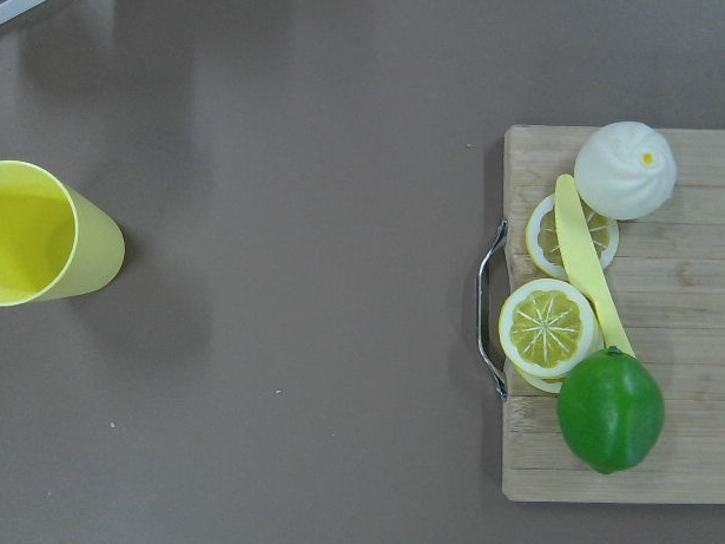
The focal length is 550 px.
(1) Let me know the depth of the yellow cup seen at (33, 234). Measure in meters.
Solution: 0.346m.
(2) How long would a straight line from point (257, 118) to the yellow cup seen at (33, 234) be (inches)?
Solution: 6.3in.
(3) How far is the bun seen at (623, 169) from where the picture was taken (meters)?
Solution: 0.319m.
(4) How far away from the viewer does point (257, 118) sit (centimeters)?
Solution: 37.5cm.
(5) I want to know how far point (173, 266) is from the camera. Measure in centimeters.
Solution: 36.5cm.
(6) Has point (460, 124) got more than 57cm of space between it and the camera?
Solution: No.
